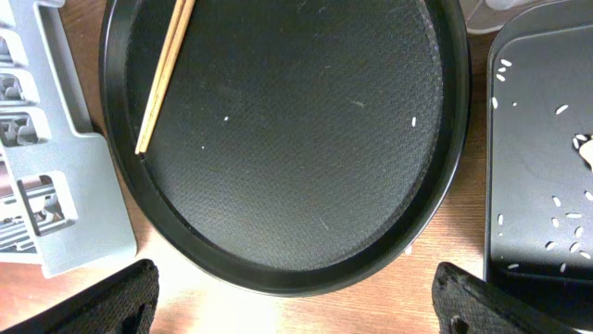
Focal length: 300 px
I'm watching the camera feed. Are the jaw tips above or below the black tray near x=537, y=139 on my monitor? Below
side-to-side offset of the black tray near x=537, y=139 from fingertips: Right by 6.5 inches
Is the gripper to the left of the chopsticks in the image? Nope
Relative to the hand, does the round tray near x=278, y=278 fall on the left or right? Left
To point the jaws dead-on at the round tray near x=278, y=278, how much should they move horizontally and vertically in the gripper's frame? Left by 0.7 inches, down by 6.3 inches
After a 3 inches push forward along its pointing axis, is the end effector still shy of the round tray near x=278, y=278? Yep
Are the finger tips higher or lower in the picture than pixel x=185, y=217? Lower
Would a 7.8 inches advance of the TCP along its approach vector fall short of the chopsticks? Yep
